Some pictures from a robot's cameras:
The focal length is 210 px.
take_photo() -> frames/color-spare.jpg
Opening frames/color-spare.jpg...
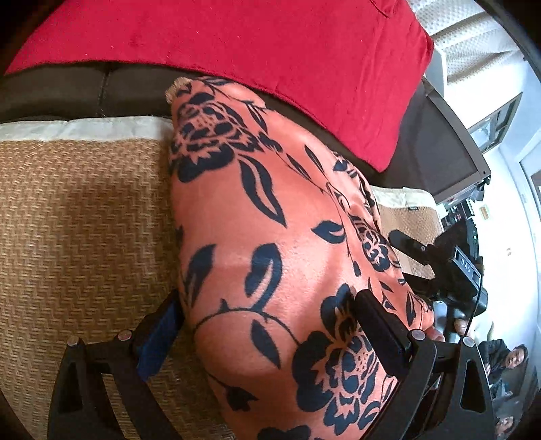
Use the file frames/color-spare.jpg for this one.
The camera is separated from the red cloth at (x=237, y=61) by 7.5 inches.
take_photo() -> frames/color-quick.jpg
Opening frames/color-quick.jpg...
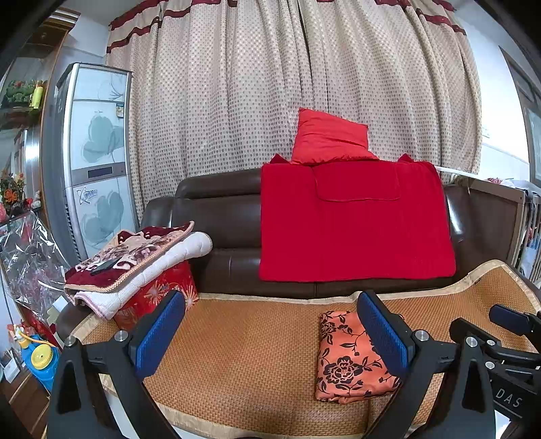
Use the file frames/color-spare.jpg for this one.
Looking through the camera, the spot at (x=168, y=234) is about 5.2 inches away.
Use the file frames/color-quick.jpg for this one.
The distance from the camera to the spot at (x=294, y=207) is 33.5 inches.
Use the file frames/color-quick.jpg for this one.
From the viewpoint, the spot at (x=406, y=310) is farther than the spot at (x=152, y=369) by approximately 19.0 inches.
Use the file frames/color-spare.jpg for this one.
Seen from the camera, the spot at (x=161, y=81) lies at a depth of 6.7 inches.
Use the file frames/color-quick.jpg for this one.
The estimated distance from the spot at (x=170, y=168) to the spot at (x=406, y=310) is 55.1 inches.
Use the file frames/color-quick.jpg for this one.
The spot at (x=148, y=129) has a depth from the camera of 41.9 inches.
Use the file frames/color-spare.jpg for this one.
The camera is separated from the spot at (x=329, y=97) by 11.4 inches.
